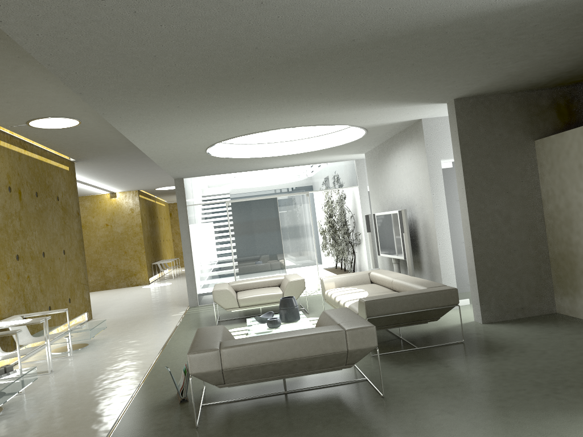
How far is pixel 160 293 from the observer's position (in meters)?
13.9

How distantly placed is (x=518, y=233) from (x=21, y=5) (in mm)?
5547

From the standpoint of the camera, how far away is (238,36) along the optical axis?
330cm

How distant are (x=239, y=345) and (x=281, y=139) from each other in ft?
18.5

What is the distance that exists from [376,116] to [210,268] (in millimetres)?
5510

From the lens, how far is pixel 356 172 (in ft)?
36.1

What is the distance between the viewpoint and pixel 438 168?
7073 millimetres

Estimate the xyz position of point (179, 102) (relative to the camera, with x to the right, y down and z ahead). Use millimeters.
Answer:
(-1045, -1082, 4715)

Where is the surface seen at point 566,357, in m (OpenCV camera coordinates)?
(2.41, 1.21, 4.42)

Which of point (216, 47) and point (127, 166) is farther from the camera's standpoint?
point (127, 166)

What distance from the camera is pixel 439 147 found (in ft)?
23.2

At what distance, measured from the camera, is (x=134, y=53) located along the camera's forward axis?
11.0 ft

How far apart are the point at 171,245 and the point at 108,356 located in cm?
1814

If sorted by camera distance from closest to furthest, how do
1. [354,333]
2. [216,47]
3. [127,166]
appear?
[216,47]
[354,333]
[127,166]

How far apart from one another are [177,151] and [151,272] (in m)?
11.8

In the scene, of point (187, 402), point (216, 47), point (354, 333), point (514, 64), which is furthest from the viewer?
point (514, 64)

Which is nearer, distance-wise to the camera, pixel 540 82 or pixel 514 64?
pixel 514 64

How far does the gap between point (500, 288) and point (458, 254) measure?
127 centimetres

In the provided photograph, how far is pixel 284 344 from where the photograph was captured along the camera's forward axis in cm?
388

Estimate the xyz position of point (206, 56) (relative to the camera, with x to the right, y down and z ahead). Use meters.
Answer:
(-0.61, -1.15, 3.59)

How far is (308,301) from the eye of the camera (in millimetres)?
9299

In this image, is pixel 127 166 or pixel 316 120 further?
pixel 127 166

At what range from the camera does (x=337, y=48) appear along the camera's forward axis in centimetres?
375
